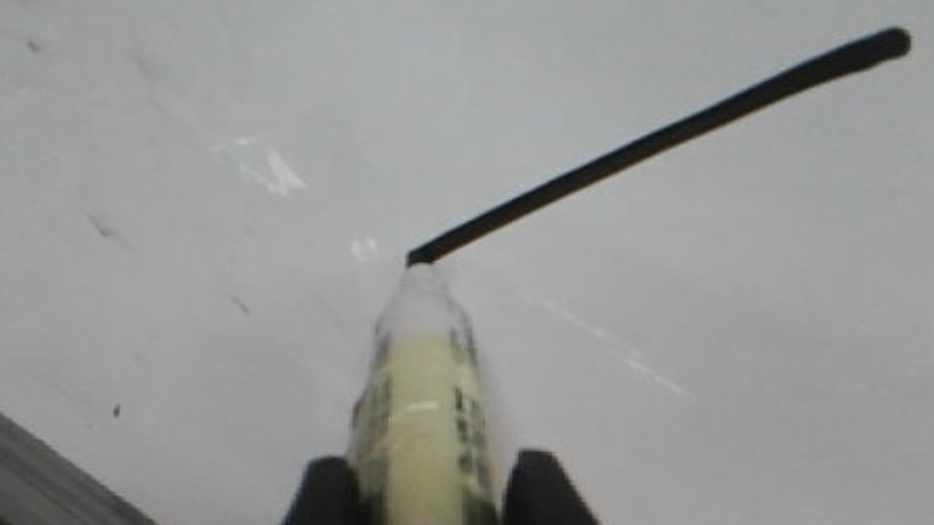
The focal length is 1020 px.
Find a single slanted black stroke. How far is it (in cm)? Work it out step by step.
Position in the image: (660, 143)
Endpoints: (407, 254), (909, 34)
Size in pixels = √((909 - 407)² + (254 - 34)²) = 548 px
Physical size ≈ 8.7 cm
Distance from the camera = focal length · physical size / size in pixels = 1020 · 8.7 / 548 = 16.2 cm
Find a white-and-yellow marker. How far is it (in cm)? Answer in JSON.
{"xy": [425, 389], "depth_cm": 12.8}
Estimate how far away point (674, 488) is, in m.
0.165
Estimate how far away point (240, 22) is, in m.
0.200
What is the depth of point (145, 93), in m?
0.209
